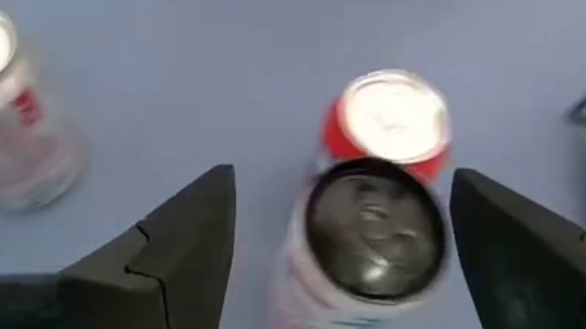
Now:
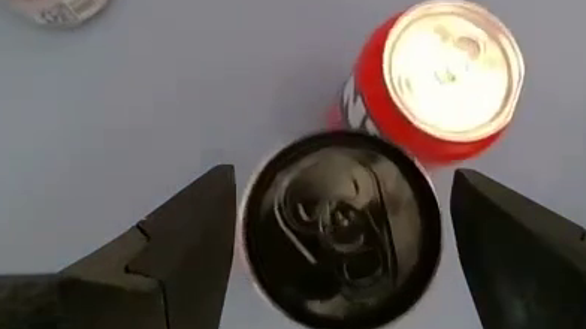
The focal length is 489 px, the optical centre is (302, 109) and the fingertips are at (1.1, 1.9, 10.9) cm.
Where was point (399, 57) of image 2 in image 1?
[356, 117]
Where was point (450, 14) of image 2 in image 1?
[378, 81]
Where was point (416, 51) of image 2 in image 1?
[366, 110]
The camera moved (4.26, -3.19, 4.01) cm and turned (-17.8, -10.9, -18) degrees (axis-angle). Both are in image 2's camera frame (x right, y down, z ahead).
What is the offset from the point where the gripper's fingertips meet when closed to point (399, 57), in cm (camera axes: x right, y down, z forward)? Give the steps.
Same point in image 1: (356, 117)
Lens distortion: small
Corrected for the turn = (356, 117) rotated by (17.8, 10.9, 18) degrees = (476, -6)
Shift in x = 476 − 399 = 77 px
Pixels from centre = 476 − 302 = 174 px
Depth = (focal length × move right − pixels from centre × move ahead) ÷ shift = (489 × 4.26 − 174 × 4.01) ÷ 77 = (2083.14 − 697.74) ÷ 77 = 1385.4 ÷ 77 = 18.0 cm
Right of the camera = (x − centre x) × depth ÷ focal length = (399 − 302) × 18.0 ÷ 489 = 3.6 cm
Down from the camera = (y − centre y) × depth ÷ focal length = (57 − 109) × 18.0 ÷ 489 = -1.9 cm
From the fingertips = (right, down, depth) − fingertips = (3.6, -1.9, 18.0) − (1.1, 1.9, 10.9) = (2.5, -3.8, 7.1) cm
Between the fingers? no
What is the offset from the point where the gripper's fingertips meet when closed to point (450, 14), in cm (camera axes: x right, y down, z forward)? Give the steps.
Same point in image 1: (378, 81)
Lens distortion: small
Corrected for the turn = (378, 81) rotated by (17.8, 10.9, 18) degrees = (516, -38)
Shift in x = 516 − 450 = 66 px
Pixels from centre = 516 − 302 = 214 px
Depth = (focal length × move right − pixels from centre × move ahead) ÷ shift = (489 × 4.26 − 214 × 4.01) ÷ 66 = (2083.14 − 858.14) ÷ 66 = 1225 ÷ 66 = 18.6 cm
Right of the camera = (x − centre x) × depth ÷ focal length = (450 − 302) × 18.6 ÷ 489 = 5.6 cm
Down from the camera = (y − centre y) × depth ÷ focal length = (14 − 109) × 18.6 ÷ 489 = -3.6 cm
From the fingertips = (right, down, depth) − fingertips = (5.6, -3.6, 18.6) − (1.1, 1.9, 10.9) = (4.5, -5.5, 7.7) cm
Between the fingers? no
